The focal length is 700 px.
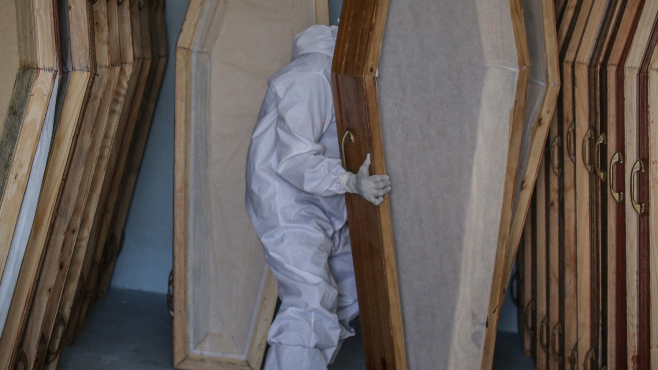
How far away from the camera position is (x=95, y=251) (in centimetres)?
278

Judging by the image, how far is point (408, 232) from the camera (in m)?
1.88

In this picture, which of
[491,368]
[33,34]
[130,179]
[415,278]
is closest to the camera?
[33,34]

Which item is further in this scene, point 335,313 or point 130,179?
point 130,179

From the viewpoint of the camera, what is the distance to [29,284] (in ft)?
5.67

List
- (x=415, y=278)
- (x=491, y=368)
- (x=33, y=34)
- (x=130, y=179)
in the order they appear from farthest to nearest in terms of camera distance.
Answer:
(x=130, y=179) > (x=491, y=368) > (x=415, y=278) > (x=33, y=34)

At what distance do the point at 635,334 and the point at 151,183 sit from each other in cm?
211

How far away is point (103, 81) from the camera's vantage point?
2.07m

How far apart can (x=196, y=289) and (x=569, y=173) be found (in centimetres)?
135

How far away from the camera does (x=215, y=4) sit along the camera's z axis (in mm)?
2488

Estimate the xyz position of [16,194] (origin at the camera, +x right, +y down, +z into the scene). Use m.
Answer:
(-0.67, 0.02, 1.54)

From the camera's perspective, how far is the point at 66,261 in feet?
6.79

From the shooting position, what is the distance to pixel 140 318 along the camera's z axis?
290cm

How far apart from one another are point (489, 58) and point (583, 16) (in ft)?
1.57

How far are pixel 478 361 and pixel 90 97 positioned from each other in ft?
4.44

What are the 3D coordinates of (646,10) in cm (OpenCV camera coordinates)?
(84, -46, 184)

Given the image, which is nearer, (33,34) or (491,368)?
(33,34)

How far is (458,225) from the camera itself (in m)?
1.99

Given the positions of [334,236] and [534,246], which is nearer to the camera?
[334,236]

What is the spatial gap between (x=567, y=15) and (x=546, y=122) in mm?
490

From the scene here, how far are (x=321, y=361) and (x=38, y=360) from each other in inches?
31.9

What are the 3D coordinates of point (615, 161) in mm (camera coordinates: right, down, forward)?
(800, -64, 1934)

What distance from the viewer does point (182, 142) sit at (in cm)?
246
